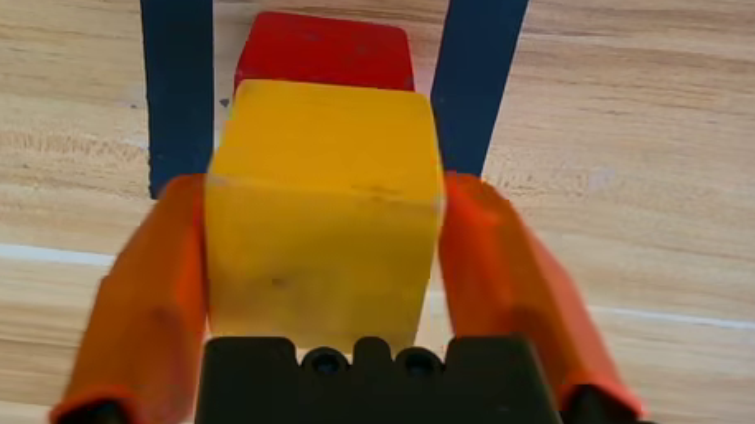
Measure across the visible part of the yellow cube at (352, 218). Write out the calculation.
True size: about 3.9 cm
Opposite edges: (207, 207), (438, 226)
Apparent size = sqrt((438 - 207)^2 + (226 - 207)^2) = 232 px
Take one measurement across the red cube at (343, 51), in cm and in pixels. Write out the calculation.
True size: about 4.0 cm
Opposite edges: (242, 48), (409, 54)
Apparent size = sqrt((409 - 242)^2 + (54 - 48)^2) = 167 px
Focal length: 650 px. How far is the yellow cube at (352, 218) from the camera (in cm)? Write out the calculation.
Distance = focal length * true size / apparent size = 650 * 3.9 / 232 = 10.9 cm
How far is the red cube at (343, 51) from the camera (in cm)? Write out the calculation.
Distance = focal length * true size / apparent size = 650 * 4.0 / 167 = 15.6 cm
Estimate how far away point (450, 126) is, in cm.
18.7
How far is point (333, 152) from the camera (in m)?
0.115
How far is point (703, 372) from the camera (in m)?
0.234
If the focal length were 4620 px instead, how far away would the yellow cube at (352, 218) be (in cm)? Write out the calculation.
Distance = focal length * true size / apparent size = 4620 * 3.9 / 232 = 77.7 cm
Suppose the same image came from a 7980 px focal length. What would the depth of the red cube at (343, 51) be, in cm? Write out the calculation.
Distance = focal length * true size / apparent size = 7980 * 4.0 / 167 = 191.1 cm
